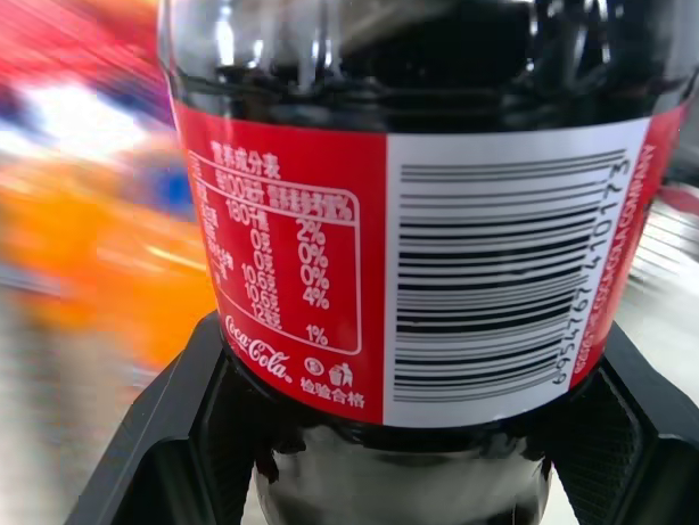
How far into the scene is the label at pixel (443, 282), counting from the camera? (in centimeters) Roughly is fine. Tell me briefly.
5 cm.
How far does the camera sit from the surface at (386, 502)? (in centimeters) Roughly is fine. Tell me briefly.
I'd say 7 cm.
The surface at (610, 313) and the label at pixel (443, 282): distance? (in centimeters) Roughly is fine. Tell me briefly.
Estimated: 3 cm.
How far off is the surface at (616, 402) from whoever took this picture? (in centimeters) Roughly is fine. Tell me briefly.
It's roughly 6 cm from the lens.
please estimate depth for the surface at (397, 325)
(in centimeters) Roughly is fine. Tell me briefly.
5 cm or so.
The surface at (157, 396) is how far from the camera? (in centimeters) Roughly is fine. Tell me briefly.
I'd say 6 cm.
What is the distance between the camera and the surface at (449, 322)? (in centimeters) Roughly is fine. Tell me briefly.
Approximately 5 cm.
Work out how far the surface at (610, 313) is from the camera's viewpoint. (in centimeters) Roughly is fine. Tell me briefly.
That's 6 cm.
